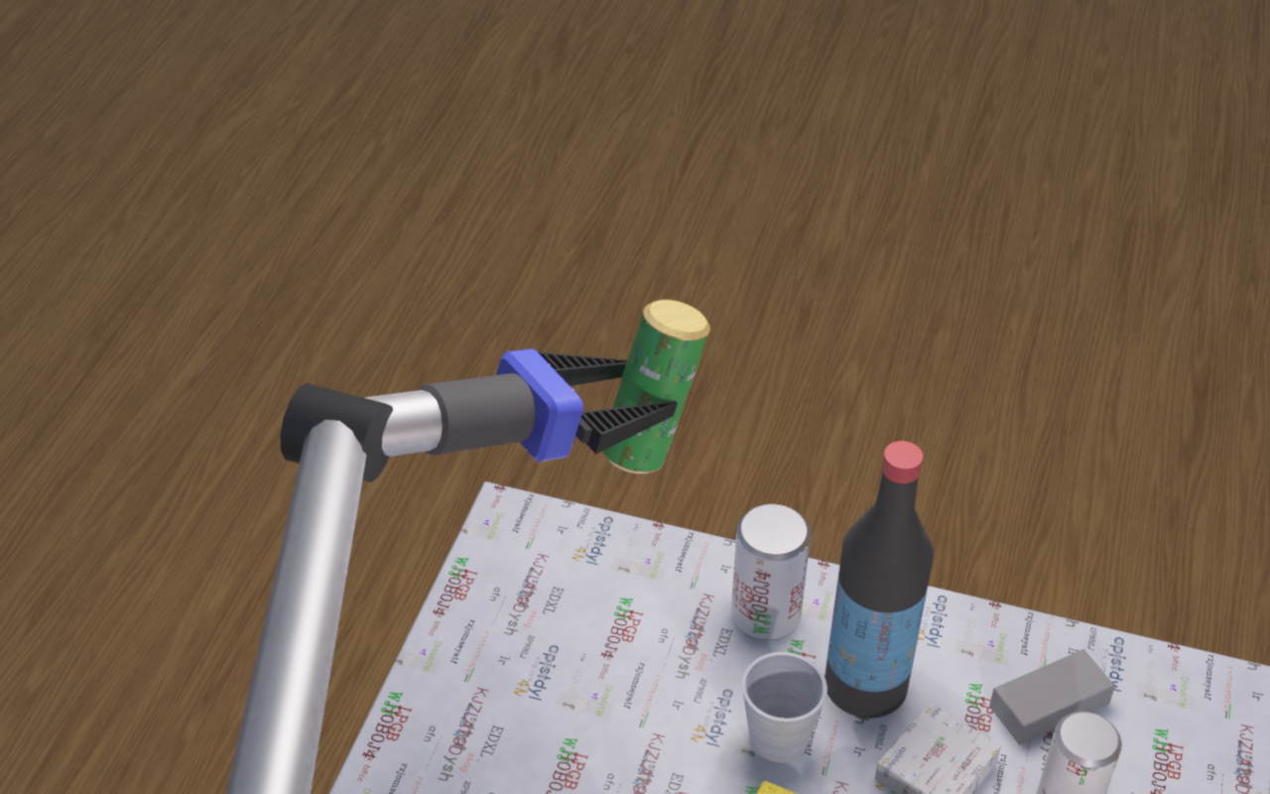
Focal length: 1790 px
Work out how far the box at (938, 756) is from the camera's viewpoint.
153 cm
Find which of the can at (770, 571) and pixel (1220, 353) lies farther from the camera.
pixel (1220, 353)
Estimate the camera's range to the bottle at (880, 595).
147 cm
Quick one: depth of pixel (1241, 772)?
156 cm
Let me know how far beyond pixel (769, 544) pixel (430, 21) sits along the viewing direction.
251 cm
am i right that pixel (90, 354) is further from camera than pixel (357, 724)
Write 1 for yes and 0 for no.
1
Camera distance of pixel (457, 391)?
127 cm
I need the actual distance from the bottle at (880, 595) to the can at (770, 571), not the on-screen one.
14 cm
